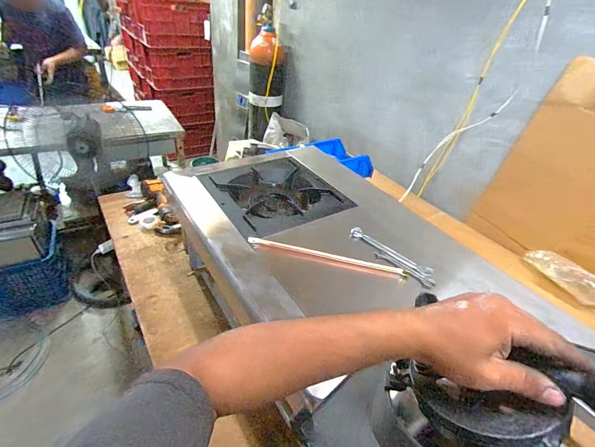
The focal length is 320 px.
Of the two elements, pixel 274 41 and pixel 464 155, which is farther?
pixel 274 41

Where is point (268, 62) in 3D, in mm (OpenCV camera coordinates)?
(-182, -1022, 2007)

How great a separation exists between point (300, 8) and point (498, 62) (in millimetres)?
1314

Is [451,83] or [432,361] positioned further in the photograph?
[451,83]

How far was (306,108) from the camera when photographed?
1.892 meters

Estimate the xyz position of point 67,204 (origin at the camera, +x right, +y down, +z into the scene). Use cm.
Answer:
(-158.0, -13.0, 216.0)

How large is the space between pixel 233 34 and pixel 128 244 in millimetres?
1923

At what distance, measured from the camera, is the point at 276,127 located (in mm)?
2139

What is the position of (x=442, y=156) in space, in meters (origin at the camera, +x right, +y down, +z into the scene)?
(0.608, -0.279, 1.318)

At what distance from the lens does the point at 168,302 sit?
0.843m

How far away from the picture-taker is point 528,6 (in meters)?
0.967

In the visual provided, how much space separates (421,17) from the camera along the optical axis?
130.7 cm

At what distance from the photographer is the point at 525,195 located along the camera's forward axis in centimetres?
113.3

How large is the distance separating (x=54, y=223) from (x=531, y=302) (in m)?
2.425

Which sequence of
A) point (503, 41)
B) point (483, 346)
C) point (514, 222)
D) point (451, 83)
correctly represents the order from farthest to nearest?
point (451, 83) > point (514, 222) > point (503, 41) > point (483, 346)

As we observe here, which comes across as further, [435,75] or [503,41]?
[435,75]

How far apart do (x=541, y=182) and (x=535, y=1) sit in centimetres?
55.8

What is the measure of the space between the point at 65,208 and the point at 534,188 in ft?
8.821

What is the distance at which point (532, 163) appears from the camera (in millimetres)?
1094

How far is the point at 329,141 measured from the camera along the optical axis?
150.0 centimetres

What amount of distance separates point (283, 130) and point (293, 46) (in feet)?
1.719

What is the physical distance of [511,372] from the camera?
0.254 m

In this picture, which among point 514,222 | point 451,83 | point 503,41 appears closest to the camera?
point 503,41
